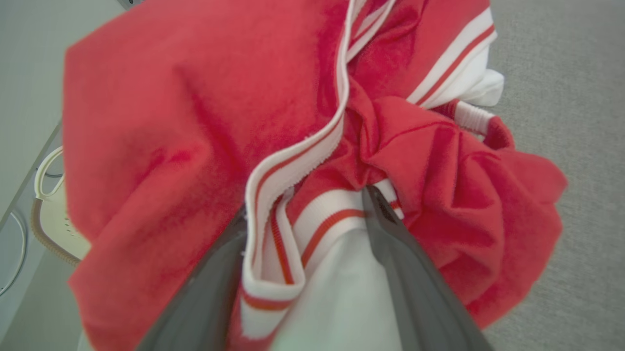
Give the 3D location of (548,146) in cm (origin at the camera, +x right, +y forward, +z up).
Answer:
(13.7, 13.2, 1.3)

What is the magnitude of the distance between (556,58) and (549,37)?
0.078 ft

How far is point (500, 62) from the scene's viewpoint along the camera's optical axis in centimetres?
15.9

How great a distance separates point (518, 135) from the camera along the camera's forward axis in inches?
5.40

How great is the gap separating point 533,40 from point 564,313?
0.590ft

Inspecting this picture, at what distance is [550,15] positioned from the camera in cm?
17.9

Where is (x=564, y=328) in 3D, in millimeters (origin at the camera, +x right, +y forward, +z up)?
(118, 102, -75)

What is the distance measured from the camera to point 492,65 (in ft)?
0.521

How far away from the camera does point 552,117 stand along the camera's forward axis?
5.47 inches

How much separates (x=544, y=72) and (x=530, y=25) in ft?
0.175

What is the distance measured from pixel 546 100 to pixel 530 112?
0.053ft

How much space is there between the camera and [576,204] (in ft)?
0.392

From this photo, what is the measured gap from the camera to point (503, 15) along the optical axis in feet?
0.594

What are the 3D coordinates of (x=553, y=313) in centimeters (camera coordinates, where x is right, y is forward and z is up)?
(11.5, 10.5, -6.9)

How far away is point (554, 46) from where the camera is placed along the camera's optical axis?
0.533 feet

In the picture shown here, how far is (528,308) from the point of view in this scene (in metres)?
0.107

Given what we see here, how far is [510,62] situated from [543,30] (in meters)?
0.053
